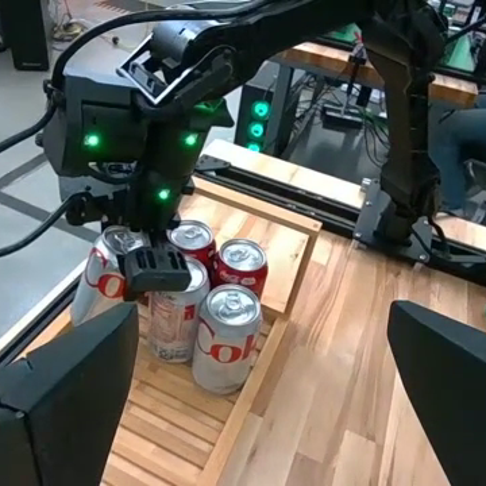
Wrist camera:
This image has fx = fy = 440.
Input: Plotting raw top-origin pixel (x, y) centers on a standard y-up chart, which point sits nearer the chart's bottom, the silver-and-red can @ 242,258 or the silver can @ 173,332?
A. the silver-and-red can
B. the silver can
Output: A. the silver-and-red can
Input: If the photo were flipped upside down, which of the silver can @ 173,332 or the silver-and-red can @ 242,258 would end up nearer the bottom edge?
A. the silver can
B. the silver-and-red can
Output: B. the silver-and-red can
